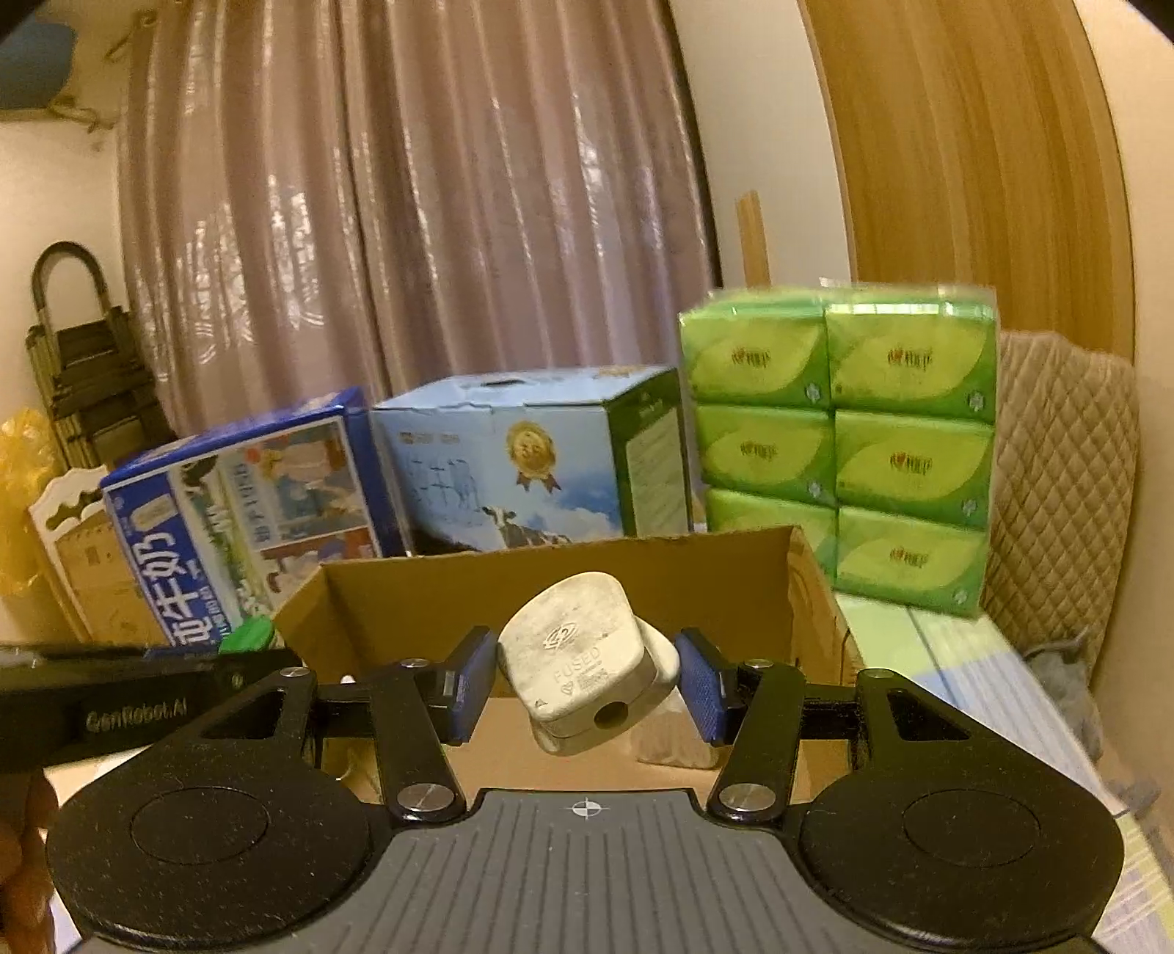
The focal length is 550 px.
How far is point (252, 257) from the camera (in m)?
1.249
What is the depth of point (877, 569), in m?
0.409
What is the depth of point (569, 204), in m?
1.178
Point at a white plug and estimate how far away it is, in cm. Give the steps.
Position in the image: (584, 660)
Edge pixels: (522, 705), (642, 619)
Size in pixels = √((642 - 522)² + (705 - 619)²) = 148 px
Real size ≈ 3.5 cm
Depth = focal length × real size / size in pixels = 550 × 3.5 / 148 = 13.0 cm
